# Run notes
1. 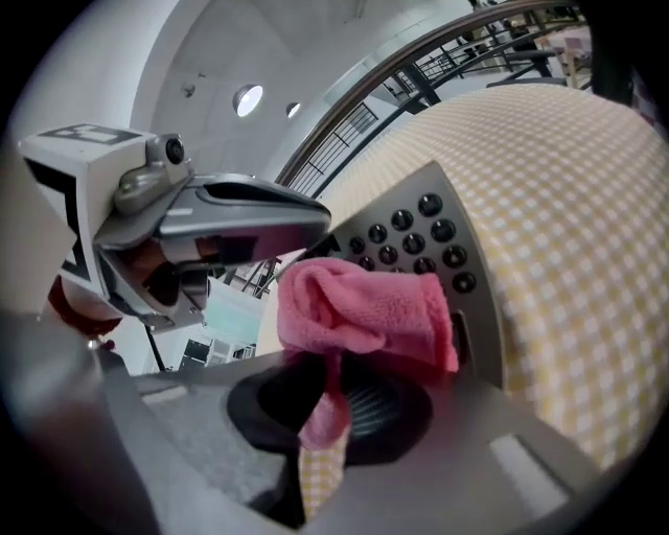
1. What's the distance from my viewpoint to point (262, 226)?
0.08 m.
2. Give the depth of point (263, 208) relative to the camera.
0.09 m.
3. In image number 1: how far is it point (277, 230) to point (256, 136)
6.97 m.
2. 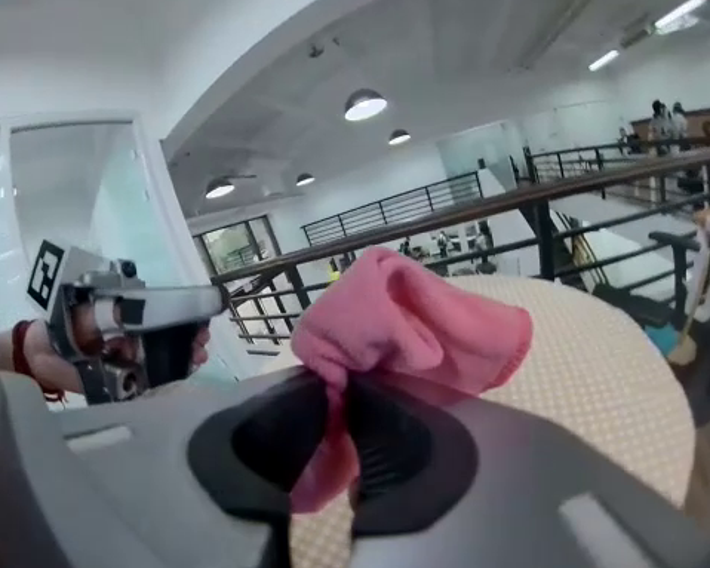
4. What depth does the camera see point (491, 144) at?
6.04 m.
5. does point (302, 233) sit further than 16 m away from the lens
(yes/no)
No.
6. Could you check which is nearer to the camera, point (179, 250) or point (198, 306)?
Point (198, 306).
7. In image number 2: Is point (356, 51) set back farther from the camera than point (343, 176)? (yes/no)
No.
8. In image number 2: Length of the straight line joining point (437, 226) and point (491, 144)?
7.91 m.
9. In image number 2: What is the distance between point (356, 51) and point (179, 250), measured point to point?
4.51 m.
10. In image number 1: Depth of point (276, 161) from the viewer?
5.86 m.
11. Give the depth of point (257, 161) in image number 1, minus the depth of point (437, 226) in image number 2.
4.41 m.
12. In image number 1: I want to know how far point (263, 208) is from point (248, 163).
7.40 m.
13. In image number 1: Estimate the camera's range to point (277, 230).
0.09 m.
